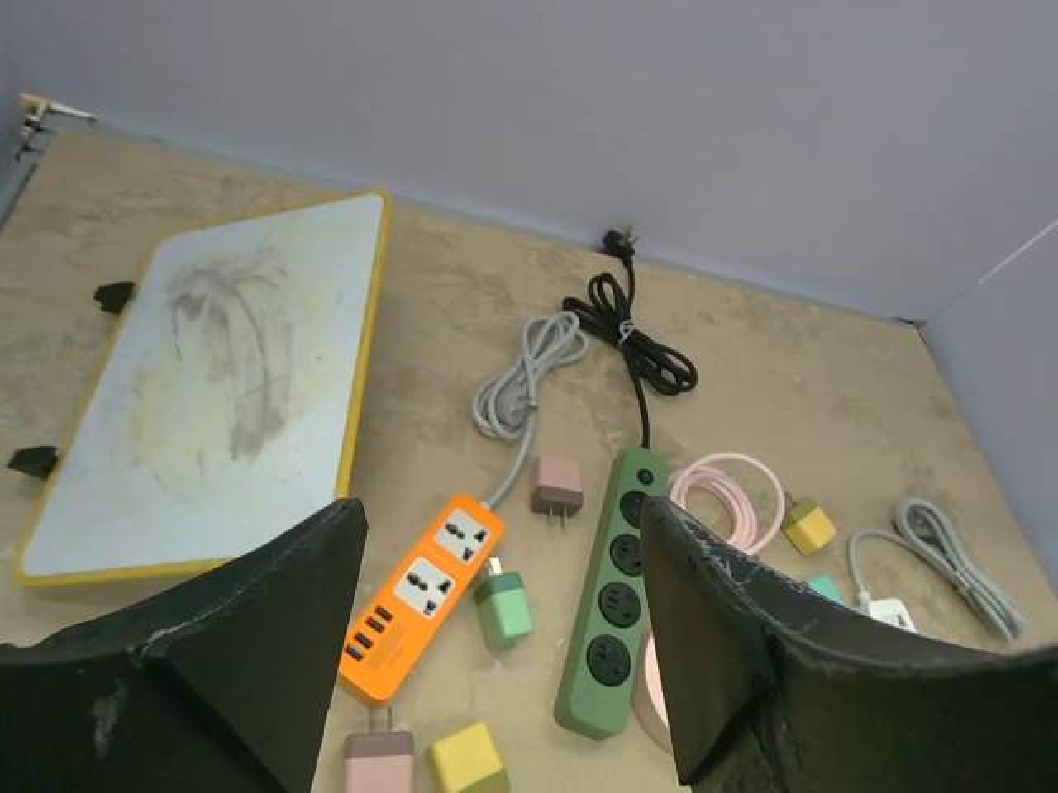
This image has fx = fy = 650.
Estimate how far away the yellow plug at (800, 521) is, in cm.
68.0
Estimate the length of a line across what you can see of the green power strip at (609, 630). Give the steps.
Real size ~ 24.8 cm
Edges: (585, 735), (651, 451)
Size in pixels = sqrt((651 - 585)**2 + (735 - 451)**2) = 292 px
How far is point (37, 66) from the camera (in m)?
0.594
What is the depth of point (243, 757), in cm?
8.4
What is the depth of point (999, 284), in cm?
91.5
